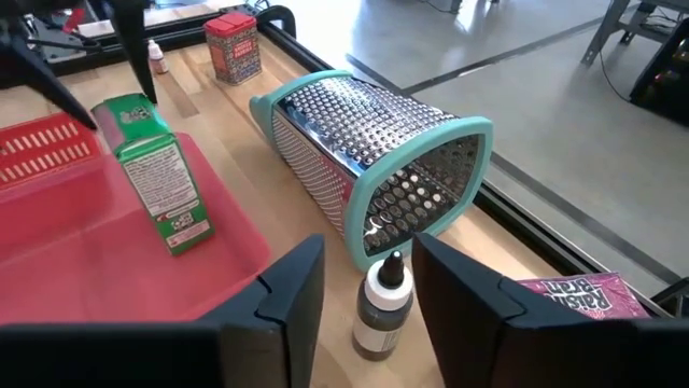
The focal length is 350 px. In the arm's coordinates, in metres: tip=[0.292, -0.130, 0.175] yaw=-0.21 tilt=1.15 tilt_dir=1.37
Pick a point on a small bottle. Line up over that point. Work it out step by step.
Small bottle: pixel (383, 300)
Spot straight below the gripper: below the picture
Gap right in the picture ≈ 0.012 m
Gap up in the picture ≈ 0.034 m
Picture right, in the arm's axes = (cos(yaw), sin(yaw)) = (cos(-0.21), sin(-0.21)) = (0.978, -0.208)
Picture up, in the arm's axes = (-sin(yaw), cos(yaw)) = (0.208, 0.978)
Move = gap right · picture right + gap up · picture up = 0.012 · (0.978, -0.208) + 0.034 · (0.208, 0.978) = (0.019, 0.031) m
Target = tip + move = (0.292, -0.130) + (0.019, 0.031) = (0.311, -0.099) m
Distance to move = √(0.019² + 0.031²) = 0.036 m
Lined up already (within 0.02 m)? 0.036 ≥ 0.02, so no
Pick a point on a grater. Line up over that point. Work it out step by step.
Grater: pixel (385, 156)
Spot straight below the gripper: below the picture
Gap right in the picture ≈ 0.018 m
Gap up in the picture ≈ 0.125 m
Picture right, in the arm's axes = (cos(yaw), sin(yaw)) = (cos(-0.21), sin(-0.21)) = (0.978, -0.208)
Picture up, in the arm's axes = (-sin(yaw), cos(yaw)) = (0.208, 0.978)
Move = gap right · picture right + gap up · picture up = 0.018 · (0.978, -0.208) + 0.125 · (0.208, 0.978) = (0.044, 0.119) m
Target = tip + move = (0.292, -0.130) + (0.044, 0.119) = (0.336, -0.011) m
Distance to move = √(0.044² + 0.119²) = 0.127 m
Lined up already (within 0.02 m)? 0.127 ≥ 0.02, so no
